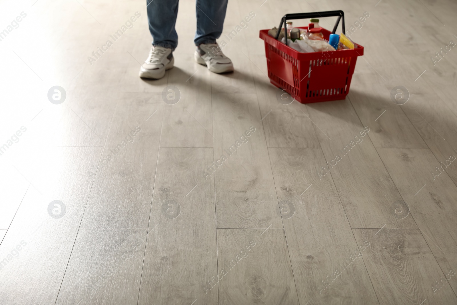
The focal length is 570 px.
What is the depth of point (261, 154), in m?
2.032
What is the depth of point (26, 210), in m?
1.806
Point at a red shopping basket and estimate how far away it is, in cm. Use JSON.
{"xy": [310, 65], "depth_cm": 221.2}
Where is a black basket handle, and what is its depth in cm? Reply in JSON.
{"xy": [310, 16], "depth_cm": 222.9}
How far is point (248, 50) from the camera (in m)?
2.823
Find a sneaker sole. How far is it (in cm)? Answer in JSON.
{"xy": [211, 68], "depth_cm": 255.9}
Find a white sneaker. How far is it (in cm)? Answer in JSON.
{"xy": [213, 58], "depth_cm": 255.9}
